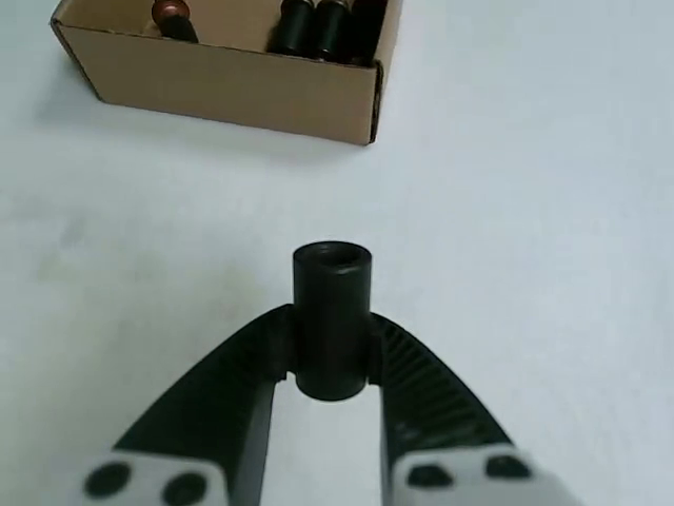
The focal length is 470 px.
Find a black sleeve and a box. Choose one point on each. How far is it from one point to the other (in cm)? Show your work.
Black sleeve: pixel (332, 317), depth ≈ 11.6 cm
Box: pixel (211, 80), depth ≈ 22.7 cm
Offset across the image ≈ 11.5 cm
Depth offset = 22.7 - 11.6 = 11.1 cm
Total distance = √(offset across the image² + depth offset²) = √(11.5² + 11.1²) = 16.0 cm
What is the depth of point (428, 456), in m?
0.079
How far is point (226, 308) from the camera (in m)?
0.209
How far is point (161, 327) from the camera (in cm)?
20.5
